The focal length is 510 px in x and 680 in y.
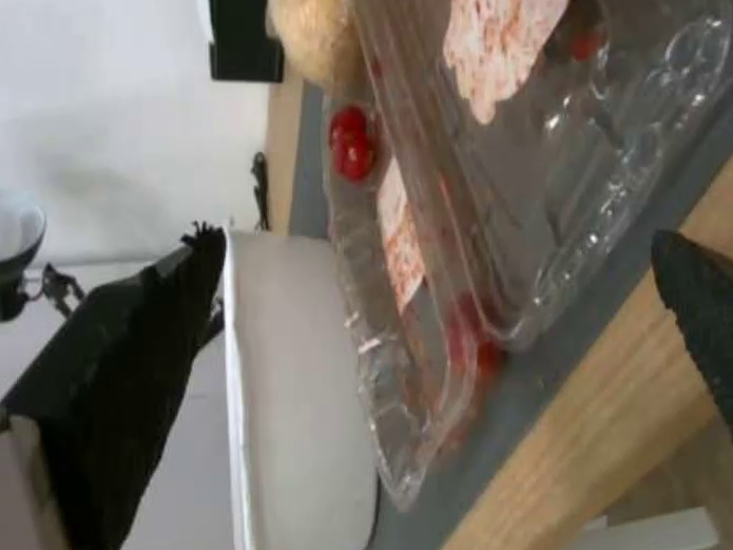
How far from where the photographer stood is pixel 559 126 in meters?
0.143

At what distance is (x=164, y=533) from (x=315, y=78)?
3.078 ft

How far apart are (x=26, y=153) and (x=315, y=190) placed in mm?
586

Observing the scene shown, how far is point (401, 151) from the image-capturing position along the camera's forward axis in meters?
0.225

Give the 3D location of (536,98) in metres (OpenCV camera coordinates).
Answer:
(0.051, -0.040, 0.149)

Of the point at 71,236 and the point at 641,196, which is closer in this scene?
the point at 641,196

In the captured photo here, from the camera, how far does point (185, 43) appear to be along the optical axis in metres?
0.777

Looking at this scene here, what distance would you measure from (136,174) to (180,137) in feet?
0.324

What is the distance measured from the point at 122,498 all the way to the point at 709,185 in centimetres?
13.1

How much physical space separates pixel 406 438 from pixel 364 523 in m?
0.148

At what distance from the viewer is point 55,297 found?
805 millimetres

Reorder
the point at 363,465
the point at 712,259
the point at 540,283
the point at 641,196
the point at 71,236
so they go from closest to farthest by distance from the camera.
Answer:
the point at 712,259 → the point at 641,196 → the point at 540,283 → the point at 363,465 → the point at 71,236

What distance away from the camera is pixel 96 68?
76.9cm

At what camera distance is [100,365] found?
8.3 cm

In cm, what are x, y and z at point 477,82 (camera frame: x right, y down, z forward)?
(3.9, -5.1, 17.7)

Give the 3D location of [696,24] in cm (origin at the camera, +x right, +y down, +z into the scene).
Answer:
(7.7, -4.3, 11.2)

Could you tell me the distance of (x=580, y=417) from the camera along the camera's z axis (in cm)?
16.8

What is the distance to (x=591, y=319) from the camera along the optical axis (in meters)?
0.160

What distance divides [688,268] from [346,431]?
258 mm

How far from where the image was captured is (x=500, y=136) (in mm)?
169

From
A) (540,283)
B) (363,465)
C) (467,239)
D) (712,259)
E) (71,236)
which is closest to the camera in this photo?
(712,259)

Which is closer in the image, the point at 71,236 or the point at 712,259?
the point at 712,259

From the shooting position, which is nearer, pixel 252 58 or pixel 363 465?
pixel 363 465
